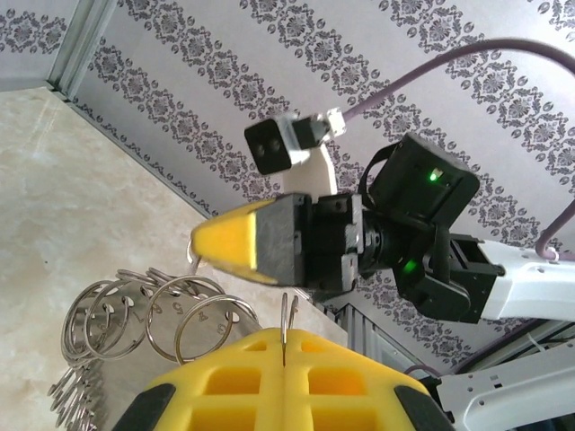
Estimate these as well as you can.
Given 60 cm, is pixel (293, 259) nearer the camera than that?
(A) No (B) Yes
B
Could you estimate how far pixel (230, 409) is from the camera?
(A) 11.5 cm (B) 5.9 cm
B
What distance separates pixel (304, 215) from the camera?
(A) 24.7 cm (B) 91.1 cm (C) 47.4 cm (D) 12.9 cm
A
Depth to pixel (116, 57), please.
(A) 217.3 cm (B) 119.2 cm (C) 65.4 cm
C
Do you think pixel (259, 183) or pixel (538, 290) is closer to the camera?
(A) pixel (538, 290) (B) pixel (259, 183)
A
Estimate how far from the lens pixel (559, 155) is.
(A) 95.0 cm (B) 57.9 cm (C) 155.9 cm
B
What is the direct line distance between pixel (304, 215) and pixel (293, 259)?
(A) 5.9 cm (B) 1.1 cm (C) 1.9 cm (D) 3.4 cm
D
